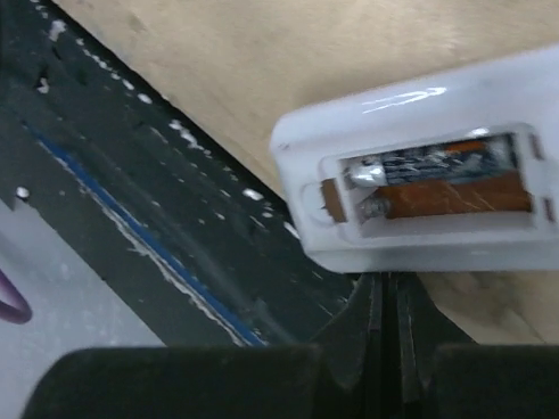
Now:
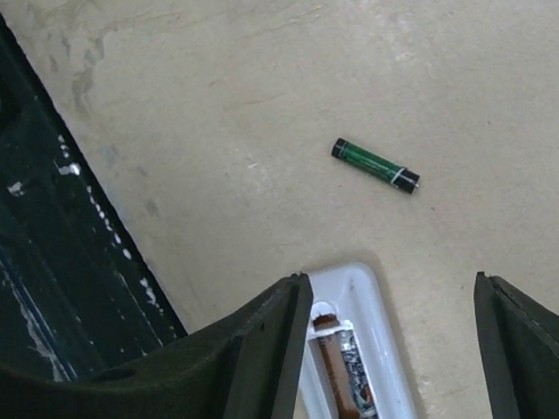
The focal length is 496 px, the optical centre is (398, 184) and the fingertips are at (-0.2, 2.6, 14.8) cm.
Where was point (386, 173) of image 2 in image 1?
out of view
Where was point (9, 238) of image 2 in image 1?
[69, 143]
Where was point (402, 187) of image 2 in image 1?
out of view
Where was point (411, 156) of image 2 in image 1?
out of view
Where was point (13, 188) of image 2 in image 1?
[43, 87]
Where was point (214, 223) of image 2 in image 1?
out of view
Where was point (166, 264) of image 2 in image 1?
[183, 87]
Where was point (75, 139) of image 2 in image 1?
out of view
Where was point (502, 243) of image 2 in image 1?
out of view
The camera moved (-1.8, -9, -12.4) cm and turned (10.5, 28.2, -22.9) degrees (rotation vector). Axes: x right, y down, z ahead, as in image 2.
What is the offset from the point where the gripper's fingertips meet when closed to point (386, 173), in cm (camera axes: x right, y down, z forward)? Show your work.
Same point in image 1: out of view, so can't triangulate
Depth by eye ≈ 22.9 cm
Right of the camera = (x - centre x) * depth / focal length = (386 - 398) * 22.9 / 496 = -0.6 cm
Down from the camera = (y - centre y) * depth / focal length = (173 - 184) * 22.9 / 496 = -0.5 cm
From the fingertips = (right, down, depth) - fingertips = (-0.6, -0.5, 22.9) - (-0.2, 2.6, 14.8) = (-0.4, -3.1, 8.1) cm
Between the fingers? no
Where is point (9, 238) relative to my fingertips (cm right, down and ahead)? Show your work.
Same point in image 1: (69, 143)
Lens distortion: small
With the camera's turn undone = (69, 143) rotated by (-10.5, -28.2, 22.9) degrees = (-417, -40)
Disparity in x = -417 - 9 = -426 px
Pixels from centre = -417 - 398 = -815 px
Depth = (focal length * move right - pixels from centre * move ahead) / disparity = (496 * (-1.8) - (-815) * (-12.4)) / (-426) = (-892.8 - 10106) / (-426) = -10998.8 / (-426) = 25.8 cm
Right of the camera ≈ -20.5 cm
Down from the camera ≈ 2.9 cm
From the fingertips = (right, down, depth) - fingertips = (-20.5, 2.9, 25.8) - (-0.2, 2.6, 14.8) = (-20.3, 0.3, 11.0) cm
Between the fingers? no
